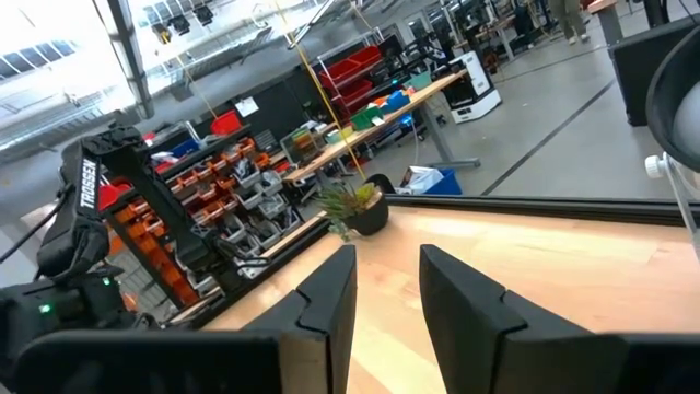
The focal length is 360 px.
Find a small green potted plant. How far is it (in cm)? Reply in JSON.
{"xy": [356, 208], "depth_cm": 67.3}
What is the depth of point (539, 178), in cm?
228.0
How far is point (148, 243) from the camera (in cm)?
234.5
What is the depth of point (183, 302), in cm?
248.2
